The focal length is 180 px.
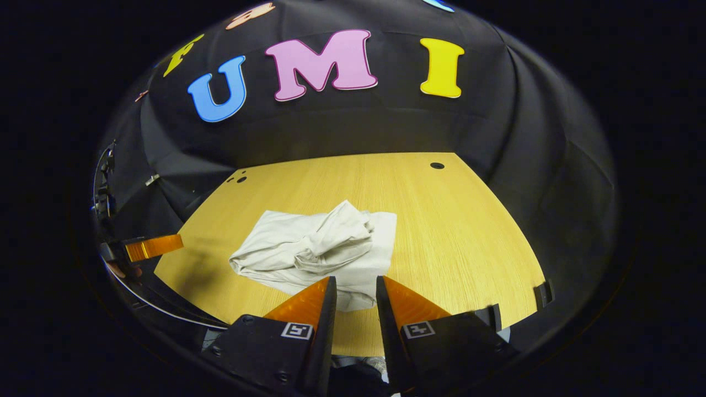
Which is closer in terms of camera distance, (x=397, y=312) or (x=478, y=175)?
(x=397, y=312)

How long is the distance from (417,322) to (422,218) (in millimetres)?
358

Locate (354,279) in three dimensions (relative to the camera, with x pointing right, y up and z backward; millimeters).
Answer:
(2, -143, -267)

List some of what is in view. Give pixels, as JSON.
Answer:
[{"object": "trousers", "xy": [314, 248]}]

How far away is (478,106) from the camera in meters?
0.474

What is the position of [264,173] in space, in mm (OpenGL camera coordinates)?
(-377, 139, -667)

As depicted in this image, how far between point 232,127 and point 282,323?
789mm

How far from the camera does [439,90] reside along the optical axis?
458mm

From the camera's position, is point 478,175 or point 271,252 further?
point 478,175

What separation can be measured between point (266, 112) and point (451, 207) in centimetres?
71.2

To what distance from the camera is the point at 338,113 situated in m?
0.566

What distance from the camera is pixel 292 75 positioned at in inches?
16.01

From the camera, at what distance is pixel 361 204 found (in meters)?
0.467

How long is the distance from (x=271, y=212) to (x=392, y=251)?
1.076 ft

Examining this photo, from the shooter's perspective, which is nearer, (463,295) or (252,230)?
(463,295)

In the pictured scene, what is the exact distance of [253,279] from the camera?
279 mm

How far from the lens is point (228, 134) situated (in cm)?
56.6

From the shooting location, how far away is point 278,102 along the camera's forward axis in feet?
1.611
